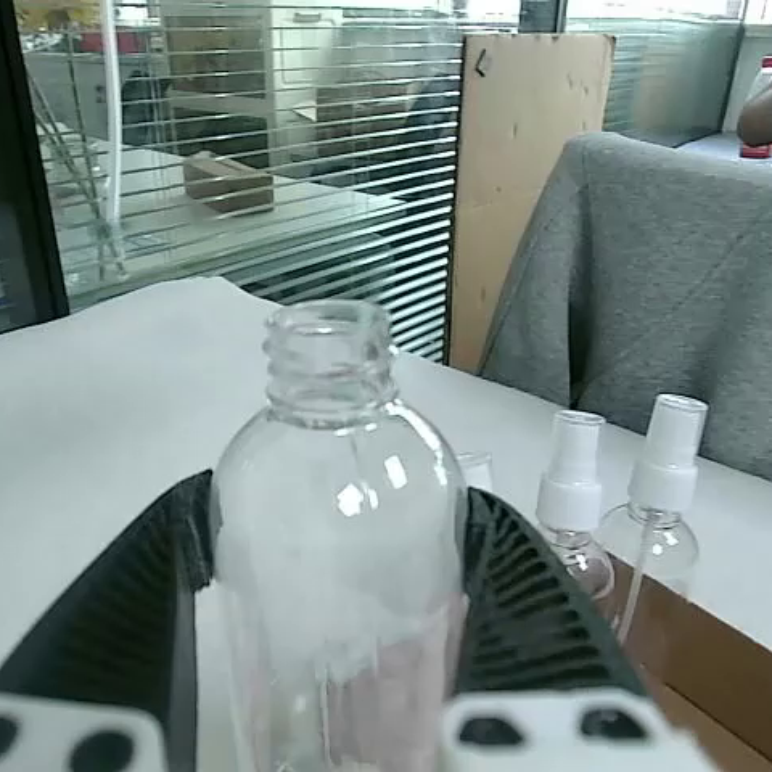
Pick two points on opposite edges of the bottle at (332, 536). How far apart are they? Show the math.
True size ≈ 4.2 cm
Edge pixels: (213, 536), (460, 536)
Size in pixels = 460 − 213 = 247 px
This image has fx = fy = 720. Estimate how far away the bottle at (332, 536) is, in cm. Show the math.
Distance from the camera = focal length × true size / size in pixels = 720 × 4.2 / 247 = 12.2 cm
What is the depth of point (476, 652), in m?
0.090
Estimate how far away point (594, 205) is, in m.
0.618
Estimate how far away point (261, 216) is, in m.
1.098
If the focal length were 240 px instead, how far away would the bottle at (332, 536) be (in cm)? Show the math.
Distance from the camera = focal length × true size / size in pixels = 240 × 4.2 / 247 = 4.1 cm
